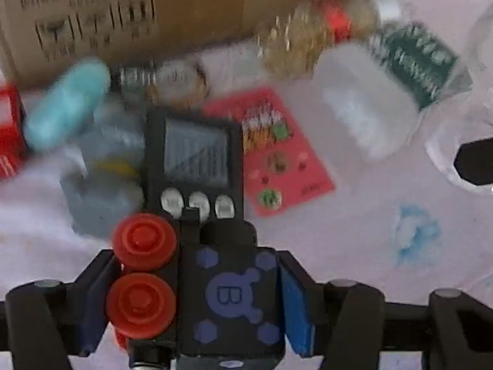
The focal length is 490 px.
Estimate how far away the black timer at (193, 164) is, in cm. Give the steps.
Physical size ≈ 4.5 cm
Endpoints: (193, 113), (193, 207)
Size in pixels = 207 - 113 = 94 px
Distance from the camera = focal length * physical size / size in pixels = 490 * 4.5 / 94 = 23.5 cm
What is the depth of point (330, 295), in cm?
10.5
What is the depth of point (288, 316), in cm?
11.9
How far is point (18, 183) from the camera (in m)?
0.252
